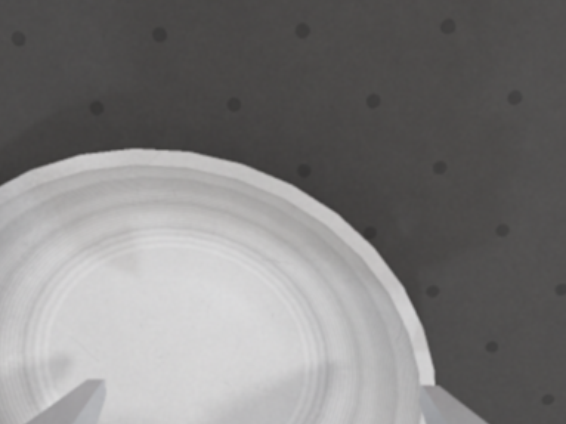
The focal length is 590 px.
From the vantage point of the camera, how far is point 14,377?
0.487 ft

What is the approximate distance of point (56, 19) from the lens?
0.129m

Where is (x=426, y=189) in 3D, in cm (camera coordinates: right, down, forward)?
(3.4, -0.5, 14.1)

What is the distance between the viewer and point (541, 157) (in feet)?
0.454

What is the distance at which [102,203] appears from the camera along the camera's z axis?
129mm

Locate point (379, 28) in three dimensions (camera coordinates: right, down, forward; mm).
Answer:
(21, -40, 130)

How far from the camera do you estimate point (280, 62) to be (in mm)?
132

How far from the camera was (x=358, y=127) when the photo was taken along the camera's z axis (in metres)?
0.136

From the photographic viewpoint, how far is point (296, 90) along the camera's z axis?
5.26 inches

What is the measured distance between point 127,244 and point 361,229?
0.183ft

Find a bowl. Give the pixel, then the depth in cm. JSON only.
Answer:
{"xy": [189, 347], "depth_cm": 14.9}

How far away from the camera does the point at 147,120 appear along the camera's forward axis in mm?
136
